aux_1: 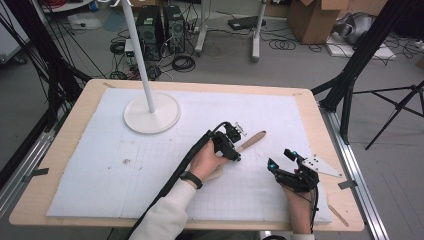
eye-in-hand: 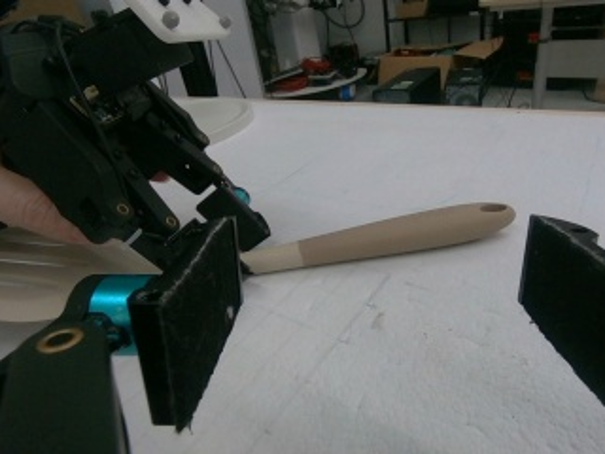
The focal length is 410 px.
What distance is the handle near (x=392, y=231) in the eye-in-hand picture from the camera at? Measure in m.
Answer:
0.21 m from the camera.
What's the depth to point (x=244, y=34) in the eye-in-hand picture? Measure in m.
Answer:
It's about 2.37 m away.
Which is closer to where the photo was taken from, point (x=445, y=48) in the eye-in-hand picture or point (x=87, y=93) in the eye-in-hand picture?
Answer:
The closer one is point (x=87, y=93) in the eye-in-hand picture.
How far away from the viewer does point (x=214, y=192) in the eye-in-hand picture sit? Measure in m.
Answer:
Roughly 0.23 m from the viewpoint.
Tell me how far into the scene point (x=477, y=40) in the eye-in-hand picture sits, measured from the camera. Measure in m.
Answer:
Its depth is about 2.90 m.
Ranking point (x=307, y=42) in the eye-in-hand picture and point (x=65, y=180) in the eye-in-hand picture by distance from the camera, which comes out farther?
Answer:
Point (x=307, y=42) in the eye-in-hand picture sits farther back.
